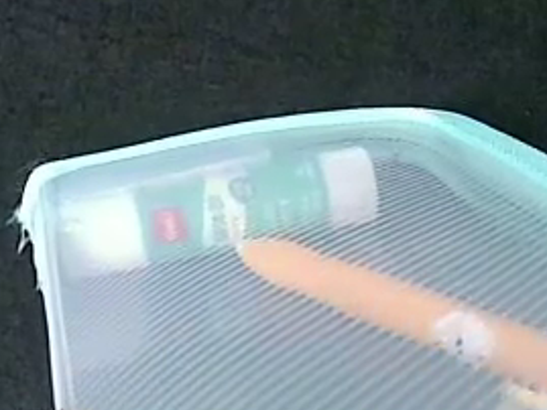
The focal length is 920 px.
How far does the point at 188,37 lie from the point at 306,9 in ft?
0.110

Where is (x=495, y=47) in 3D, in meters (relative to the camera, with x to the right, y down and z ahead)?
(0.060, -0.043, 0.277)

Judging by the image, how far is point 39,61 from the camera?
26.0 cm

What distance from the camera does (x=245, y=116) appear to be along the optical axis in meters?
0.267

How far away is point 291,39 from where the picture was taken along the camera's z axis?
0.885ft

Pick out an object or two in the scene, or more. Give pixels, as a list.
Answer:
- green-labelled tube (232, 210)
- orange pen (499, 358)

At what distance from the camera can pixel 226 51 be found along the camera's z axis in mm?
267

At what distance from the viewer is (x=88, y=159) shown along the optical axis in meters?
0.256

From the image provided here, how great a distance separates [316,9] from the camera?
271mm

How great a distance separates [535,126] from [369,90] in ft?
0.154

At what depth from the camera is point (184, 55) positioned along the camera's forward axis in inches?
10.46

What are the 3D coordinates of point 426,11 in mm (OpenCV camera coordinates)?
(41, -53, 275)

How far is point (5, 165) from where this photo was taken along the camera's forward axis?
25.8cm
